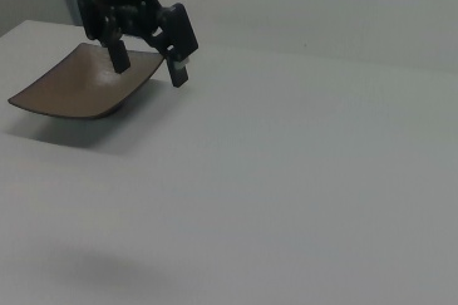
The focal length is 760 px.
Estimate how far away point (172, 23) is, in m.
0.842
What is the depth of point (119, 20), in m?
0.879
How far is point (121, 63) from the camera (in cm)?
94.2
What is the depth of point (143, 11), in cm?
85.3
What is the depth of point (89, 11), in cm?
89.9
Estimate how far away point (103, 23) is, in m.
0.931
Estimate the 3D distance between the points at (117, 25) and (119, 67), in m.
0.073
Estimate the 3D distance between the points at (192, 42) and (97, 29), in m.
0.141
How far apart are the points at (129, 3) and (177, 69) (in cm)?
9.8
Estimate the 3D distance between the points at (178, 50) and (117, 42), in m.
0.117
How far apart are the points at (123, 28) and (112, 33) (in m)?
0.017
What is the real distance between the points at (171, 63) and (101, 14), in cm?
11.6
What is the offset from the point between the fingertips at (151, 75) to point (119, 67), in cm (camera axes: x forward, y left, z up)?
1.1, 4.2, 1.1
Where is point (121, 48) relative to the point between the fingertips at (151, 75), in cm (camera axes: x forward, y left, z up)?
0.7, 3.9, 3.4
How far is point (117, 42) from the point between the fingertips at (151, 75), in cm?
5.9
